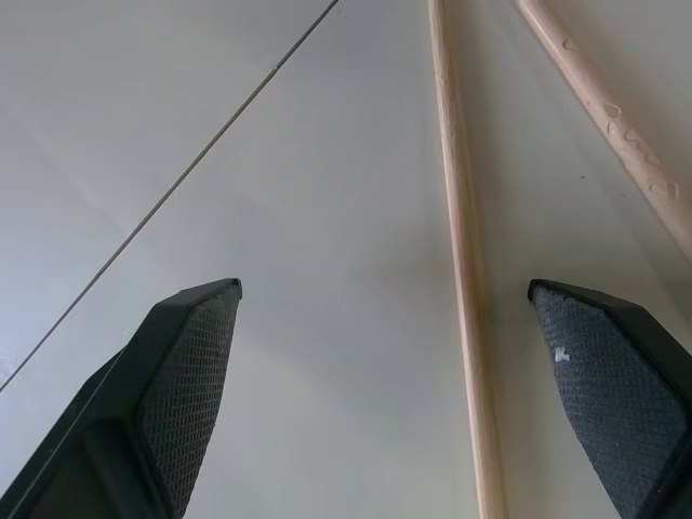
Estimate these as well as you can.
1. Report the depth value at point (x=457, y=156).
The camera is 4.3 inches from point (x=457, y=156).
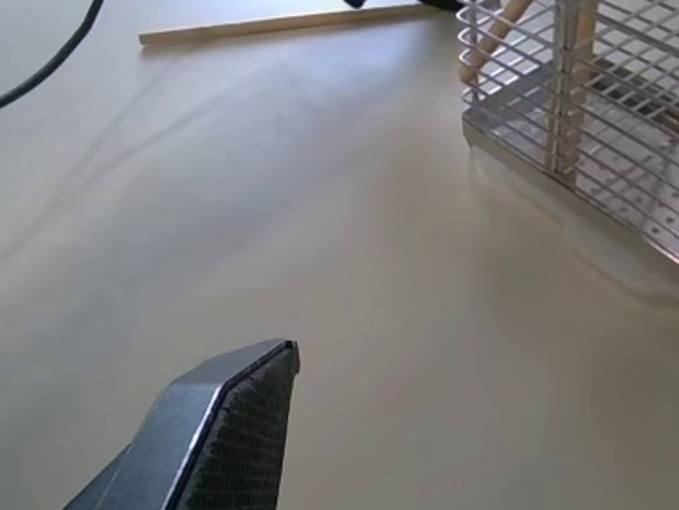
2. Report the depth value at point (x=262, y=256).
The camera is 13.5 inches from point (x=262, y=256).
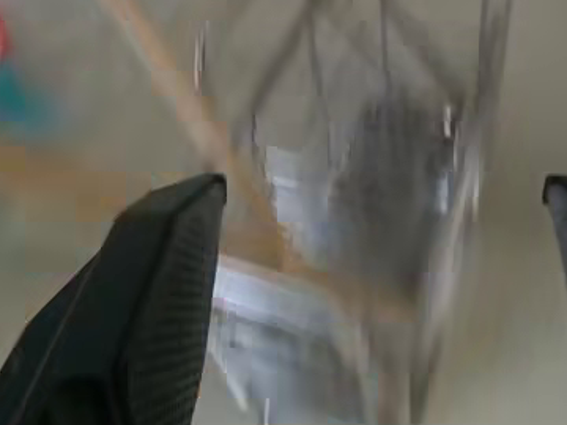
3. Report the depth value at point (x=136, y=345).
The camera is 2.6 inches from point (x=136, y=345).
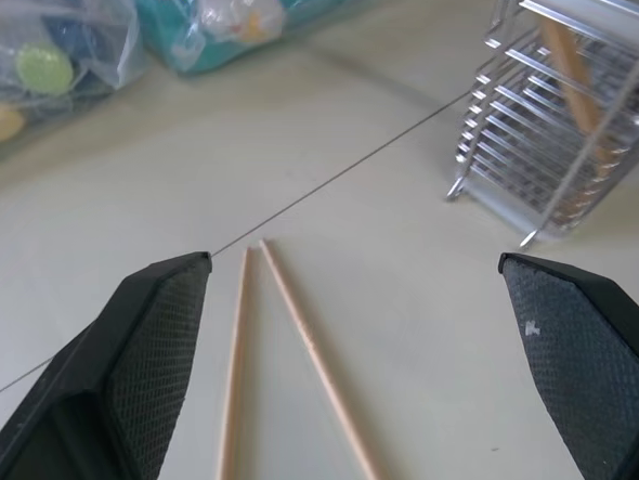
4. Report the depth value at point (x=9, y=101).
The camera is 12.8 inches from point (x=9, y=101).
